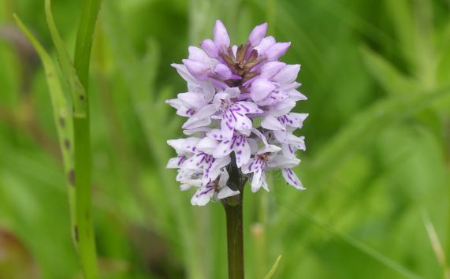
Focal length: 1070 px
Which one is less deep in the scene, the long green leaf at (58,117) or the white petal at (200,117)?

the white petal

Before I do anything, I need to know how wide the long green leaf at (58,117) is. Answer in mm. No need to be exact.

6 millimetres

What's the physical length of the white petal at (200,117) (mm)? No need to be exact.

10 millimetres

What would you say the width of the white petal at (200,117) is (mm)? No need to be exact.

4 millimetres

